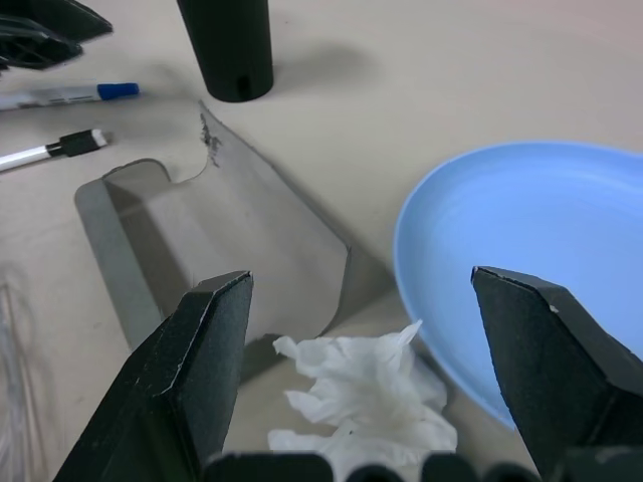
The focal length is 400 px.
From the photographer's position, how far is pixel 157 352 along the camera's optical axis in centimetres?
6.5

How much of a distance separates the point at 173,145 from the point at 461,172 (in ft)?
0.656

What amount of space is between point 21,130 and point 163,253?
0.647 feet

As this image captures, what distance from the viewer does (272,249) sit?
0.224m

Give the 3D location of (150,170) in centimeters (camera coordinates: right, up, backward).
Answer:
(-11.4, 5.0, -27.0)

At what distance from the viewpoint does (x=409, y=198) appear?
212 mm

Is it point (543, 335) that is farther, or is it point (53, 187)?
point (53, 187)

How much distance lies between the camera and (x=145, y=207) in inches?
9.81

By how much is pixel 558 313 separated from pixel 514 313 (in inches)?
0.46

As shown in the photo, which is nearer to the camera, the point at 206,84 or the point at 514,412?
the point at 514,412

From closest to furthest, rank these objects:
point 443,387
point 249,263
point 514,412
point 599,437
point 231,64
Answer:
1. point 599,437
2. point 514,412
3. point 443,387
4. point 249,263
5. point 231,64

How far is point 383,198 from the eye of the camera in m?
0.239

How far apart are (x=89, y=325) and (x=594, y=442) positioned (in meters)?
0.208

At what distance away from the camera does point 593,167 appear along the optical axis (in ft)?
0.763

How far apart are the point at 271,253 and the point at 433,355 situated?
105 millimetres

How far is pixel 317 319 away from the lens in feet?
0.616

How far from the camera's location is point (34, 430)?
0.165 meters

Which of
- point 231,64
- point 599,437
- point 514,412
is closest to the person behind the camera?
point 599,437

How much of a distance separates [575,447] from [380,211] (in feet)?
0.577

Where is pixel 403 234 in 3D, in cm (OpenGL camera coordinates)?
(4.4, 0.4, -20.0)

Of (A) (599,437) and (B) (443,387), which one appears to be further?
(B) (443,387)

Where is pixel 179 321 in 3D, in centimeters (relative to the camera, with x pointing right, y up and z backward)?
(-2.5, -1.4, -7.1)

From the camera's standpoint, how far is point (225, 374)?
79 mm
